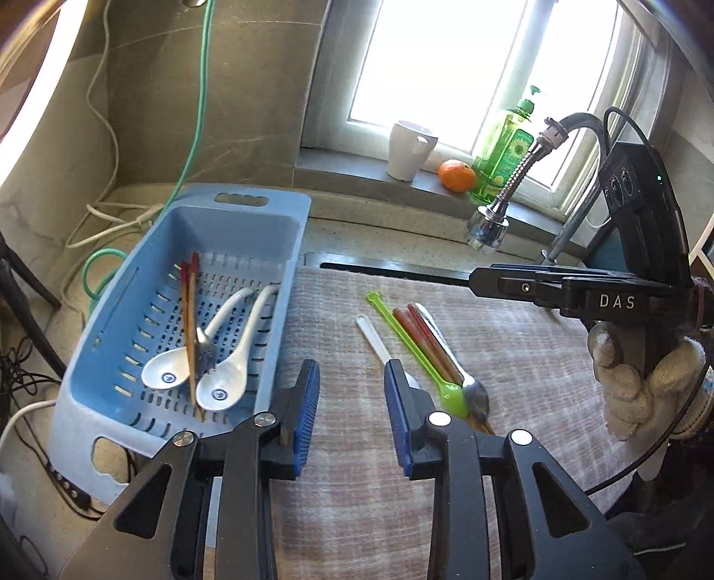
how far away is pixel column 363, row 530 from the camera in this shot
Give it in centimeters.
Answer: Estimated at 16 cm.
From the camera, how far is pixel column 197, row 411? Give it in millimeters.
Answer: That's 210 mm.
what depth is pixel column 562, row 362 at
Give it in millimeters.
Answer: 318 mm or so.
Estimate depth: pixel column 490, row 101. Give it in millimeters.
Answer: Depth: 427 mm.
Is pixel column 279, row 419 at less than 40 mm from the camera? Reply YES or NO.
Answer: NO
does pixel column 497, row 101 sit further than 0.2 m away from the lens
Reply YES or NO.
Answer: YES
